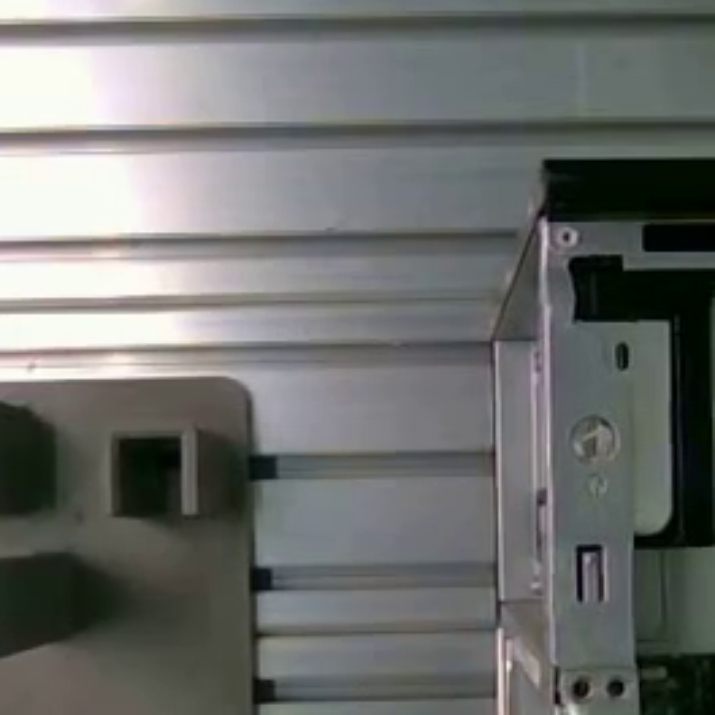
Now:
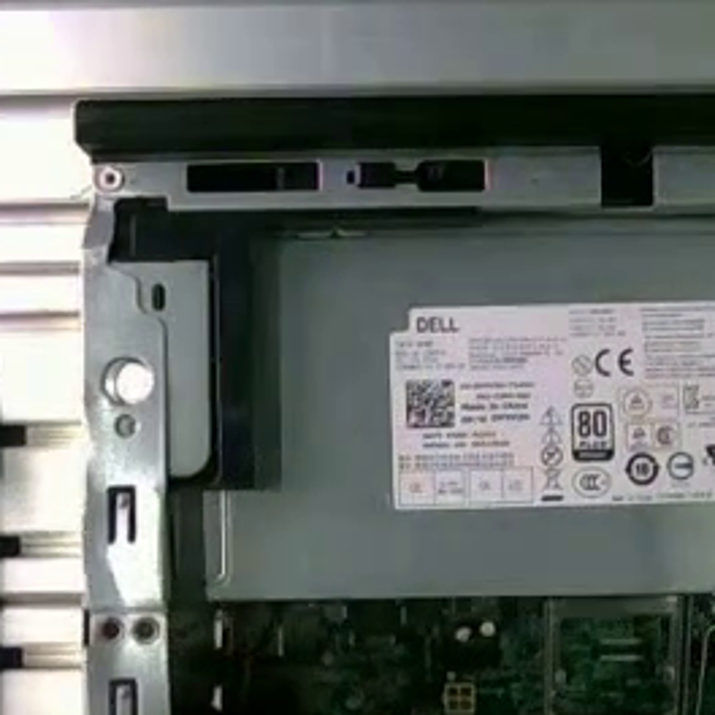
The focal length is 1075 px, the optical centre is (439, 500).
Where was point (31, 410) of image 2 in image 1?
[287, 442]
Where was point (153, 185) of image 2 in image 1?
[608, 244]
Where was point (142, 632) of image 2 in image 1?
[613, 690]
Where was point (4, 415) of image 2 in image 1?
[261, 448]
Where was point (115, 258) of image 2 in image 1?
[579, 317]
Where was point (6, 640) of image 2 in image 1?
[263, 673]
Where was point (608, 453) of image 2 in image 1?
out of view
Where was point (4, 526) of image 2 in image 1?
[260, 559]
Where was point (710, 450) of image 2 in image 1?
out of view
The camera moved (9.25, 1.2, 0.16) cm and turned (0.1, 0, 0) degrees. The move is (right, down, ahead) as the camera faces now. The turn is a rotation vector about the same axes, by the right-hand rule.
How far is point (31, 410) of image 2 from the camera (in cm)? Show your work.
Match in image 1: (287, 442)
Lens distortion: small
With the camera's turn undone = (287, 442) rotated by (-0.1, 0, 0) degrees = (287, 444)
Shift in x = 287 - 31 = 256 px
Pixels from centre = 287 - 439 = -152 px
Depth = (focal length * move right - pixels from centre * move ahead) / shift = (1075 * 9.25 - (-152) * 0.16) / 256 = (9943.75 - (-24.32)) / 256 = 9968.07 / 256 = 38.9 cm
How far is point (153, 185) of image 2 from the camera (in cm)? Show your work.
Match in image 1: (608, 244)
Lens distortion: small
With the camera's turn undone = (608, 244) rotated by (-0.1, 0, 0) degrees = (608, 246)
Shift in x = 608 - 153 = 455 px
Pixels from centre = 608 - 439 = 169 px
Depth = (focal length * move right - pixels from centre * move ahead) / shift = (1075 * 9.25 - 169 * 0.16) / 455 = (9943.75 - 27.04) / 455 = 9916.71 / 455 = 21.8 cm
